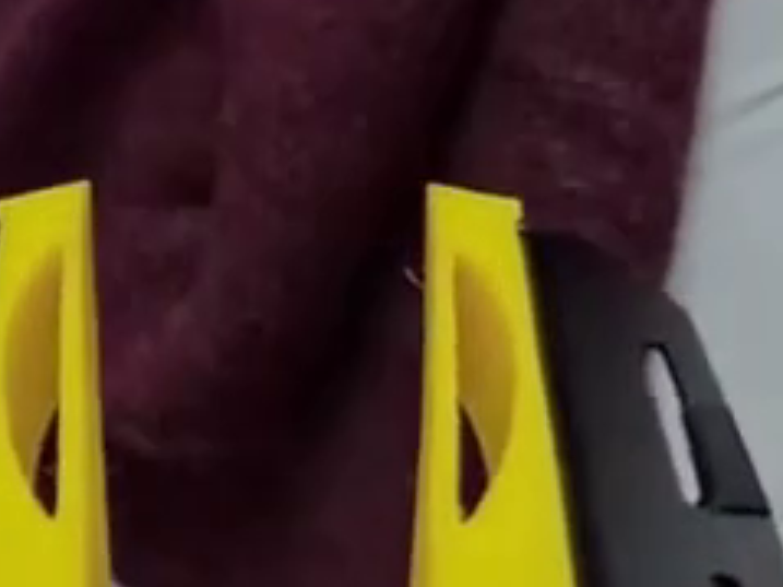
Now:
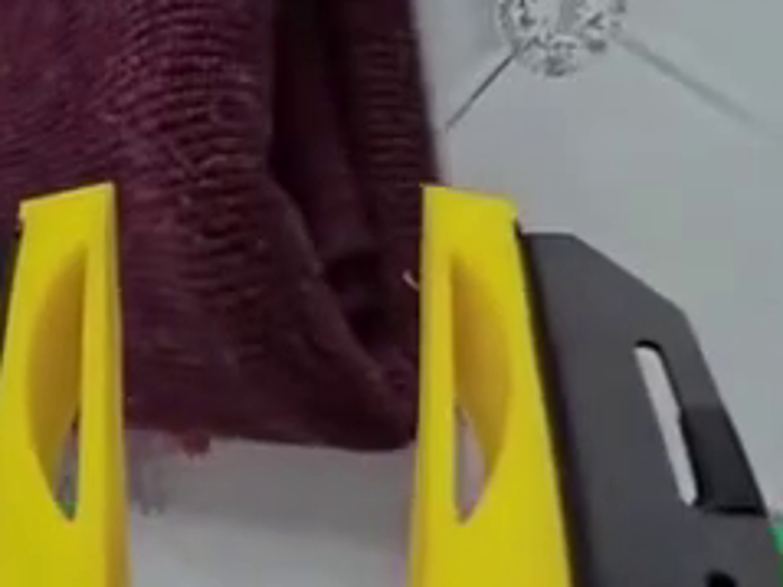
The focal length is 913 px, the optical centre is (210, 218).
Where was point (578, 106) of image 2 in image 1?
out of view
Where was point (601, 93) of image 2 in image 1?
out of view
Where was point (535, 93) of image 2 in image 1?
out of view
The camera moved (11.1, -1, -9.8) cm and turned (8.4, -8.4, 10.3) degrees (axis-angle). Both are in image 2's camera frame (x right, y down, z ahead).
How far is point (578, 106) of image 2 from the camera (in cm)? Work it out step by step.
In image 1: out of view, so can't triangulate
Depth by eye ≈ 25.4 cm
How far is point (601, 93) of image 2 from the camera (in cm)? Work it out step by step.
In image 1: out of view, so can't triangulate
Depth by eye ≈ 24.8 cm
